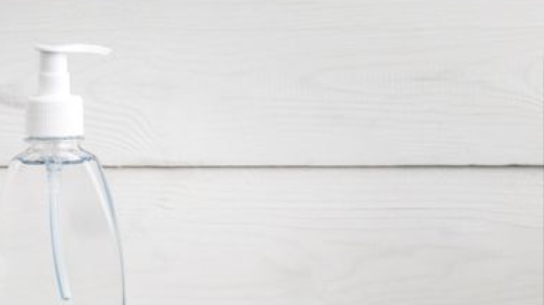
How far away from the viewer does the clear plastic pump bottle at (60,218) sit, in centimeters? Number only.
118.8

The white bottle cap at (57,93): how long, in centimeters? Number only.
5.7

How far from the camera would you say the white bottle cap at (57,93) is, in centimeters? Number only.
113.1

